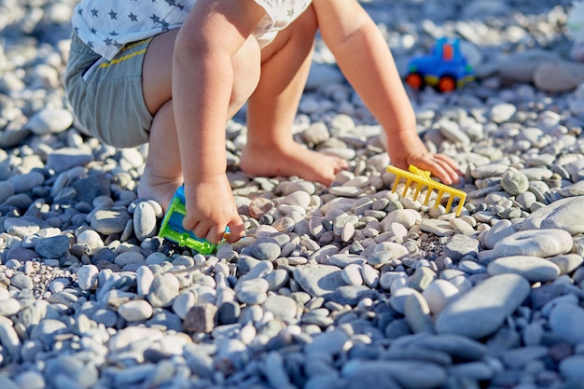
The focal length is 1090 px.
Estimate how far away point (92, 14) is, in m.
1.251
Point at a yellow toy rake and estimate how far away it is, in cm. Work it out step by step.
Pixel: (428, 184)
Opposite edges: (387, 169), (464, 203)
Size in pixels = sqrt((464 - 387)^2 + (203 - 169)^2) = 84 px
Physical size: about 9.5 cm
Distance = focal length * physical size / size in pixels = 1090 * 9.5 / 84 = 123.3 cm
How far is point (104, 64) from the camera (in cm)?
126.0
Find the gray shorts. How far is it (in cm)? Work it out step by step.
Pixel: (108, 93)
Opposite edges: (74, 31), (131, 146)
Size in pixels = sqrt((131 - 74)^2 + (146 - 31)^2) = 128 px
Physical size: about 15.0 cm
Distance = focal length * physical size / size in pixels = 1090 * 15.0 / 128 = 127.7 cm
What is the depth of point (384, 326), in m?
0.999
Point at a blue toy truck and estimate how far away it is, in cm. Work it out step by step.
Pixel: (440, 68)
Opposite edges: (405, 79), (465, 61)
Size in pixels = sqrt((465 - 405)^2 + (79 - 61)^2) = 63 px
Physical size: about 10.0 cm
Distance = focal length * physical size / size in pixels = 1090 * 10.0 / 63 = 173.0 cm
